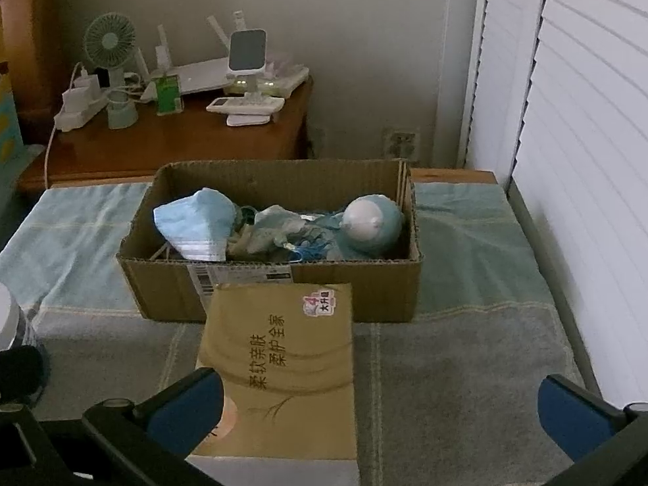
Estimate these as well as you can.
**How far into the scene is the blue face mask near (196, 225), counting from the camera, in meters?**
0.320

**Quick one: is the round blue-and-white plush near (372, 222) under 0.074 meters wide? True or false?**
True

**Depth estimate for the round blue-and-white plush near (372, 222), please. Report lengths in meters.**
0.366

**Distance of the cardboard box near (170, 290) relative to the blue face mask near (196, 225), in meters?**
0.058

